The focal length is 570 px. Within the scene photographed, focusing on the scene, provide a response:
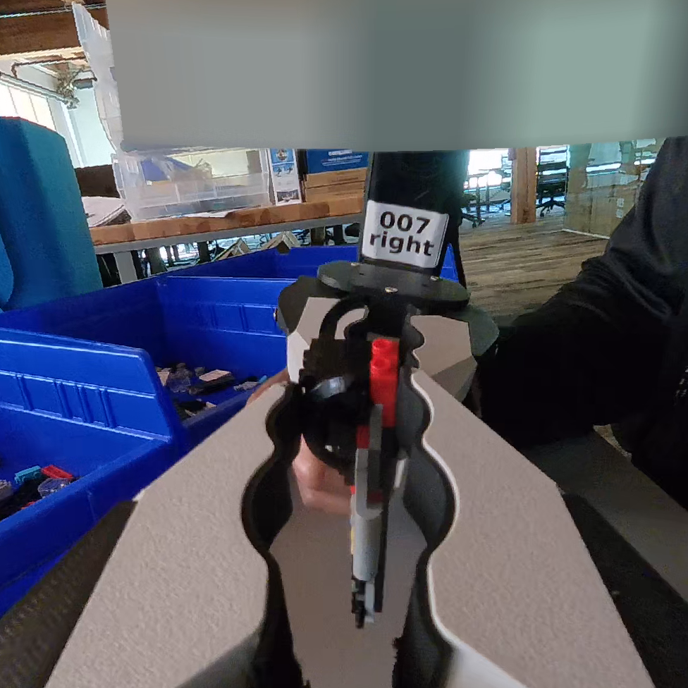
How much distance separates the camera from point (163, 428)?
13.37 inches

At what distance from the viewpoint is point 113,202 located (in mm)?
1817

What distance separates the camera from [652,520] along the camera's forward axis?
0.297m

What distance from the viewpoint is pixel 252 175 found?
1.718m

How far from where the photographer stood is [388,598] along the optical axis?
256mm

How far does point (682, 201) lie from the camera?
1.202ft

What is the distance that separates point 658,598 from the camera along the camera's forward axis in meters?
0.071

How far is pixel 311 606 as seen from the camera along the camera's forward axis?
10.09 inches
